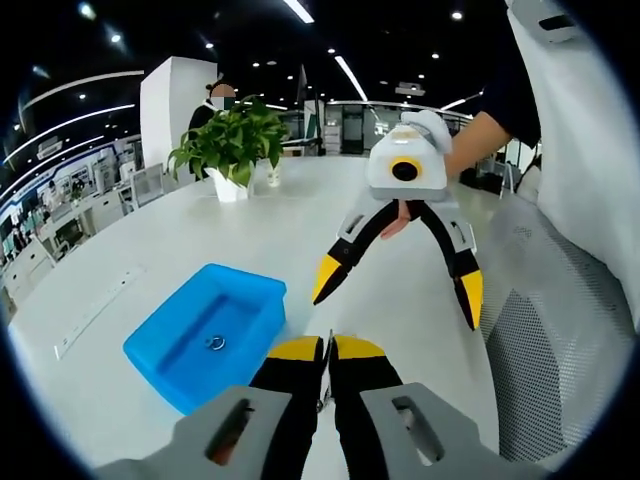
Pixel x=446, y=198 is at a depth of 18.3 centimetres.
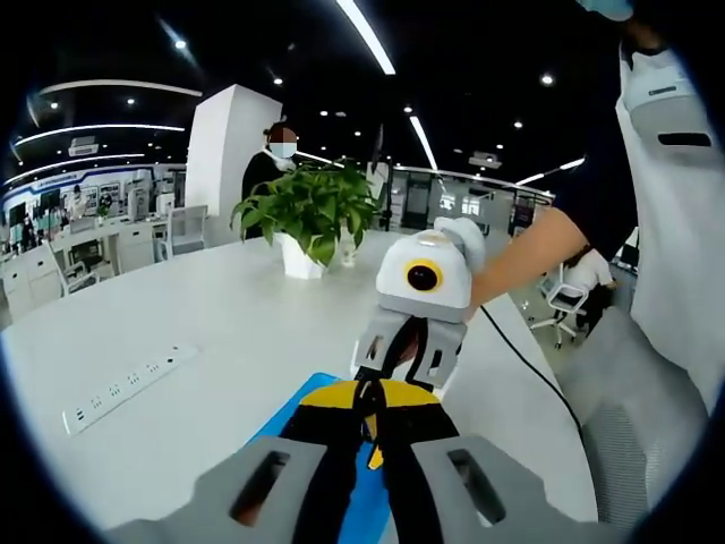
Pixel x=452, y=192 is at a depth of 551.2 centimetres.
